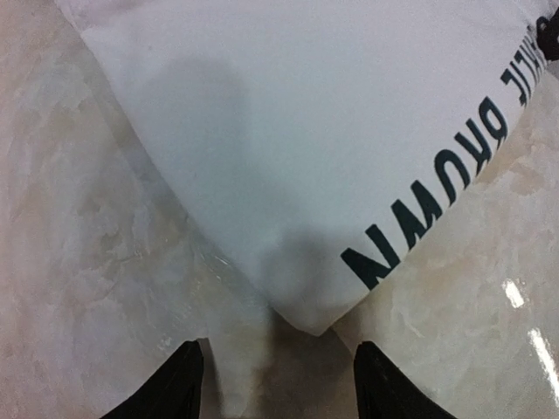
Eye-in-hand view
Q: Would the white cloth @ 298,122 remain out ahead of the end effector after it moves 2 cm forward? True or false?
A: True.
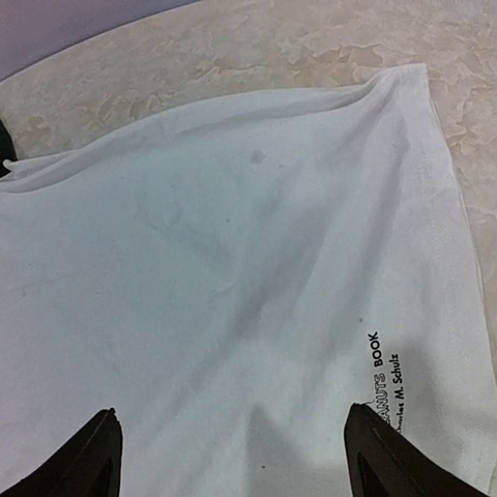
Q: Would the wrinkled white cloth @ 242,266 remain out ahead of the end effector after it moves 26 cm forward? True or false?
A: False.
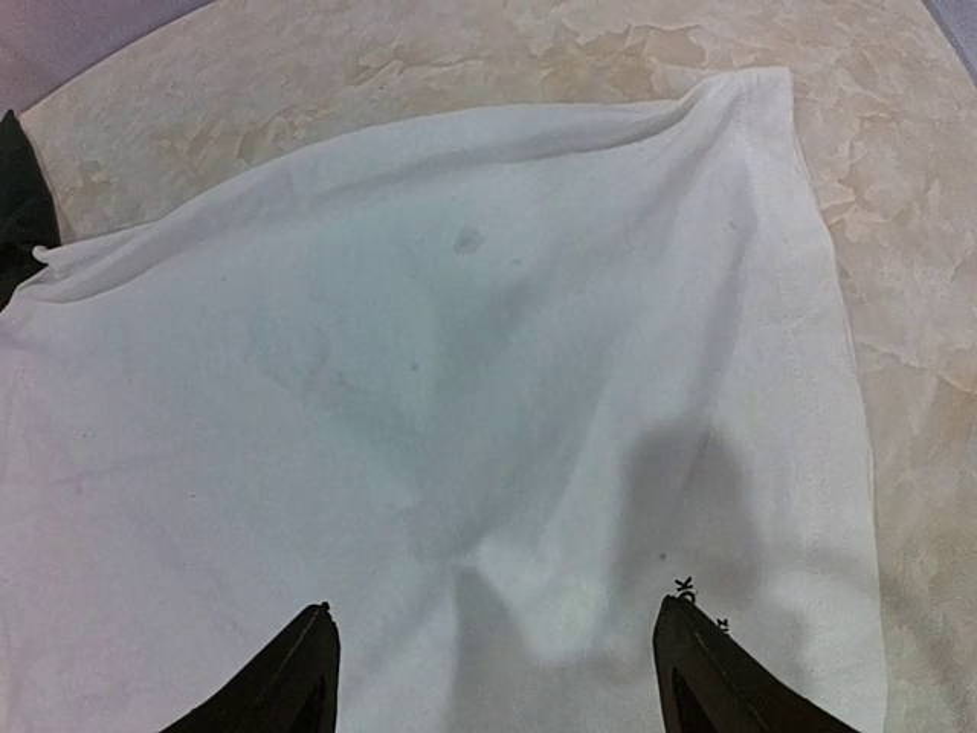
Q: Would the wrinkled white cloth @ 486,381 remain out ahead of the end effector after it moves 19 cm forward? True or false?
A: False.
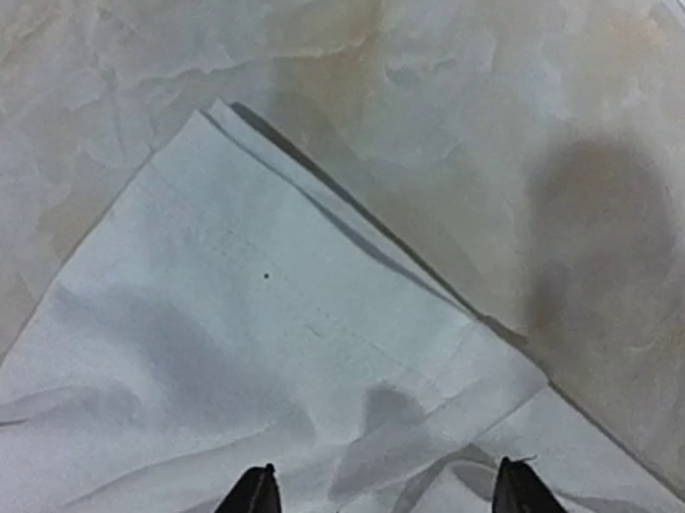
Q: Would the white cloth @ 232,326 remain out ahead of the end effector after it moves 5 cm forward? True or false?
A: True.
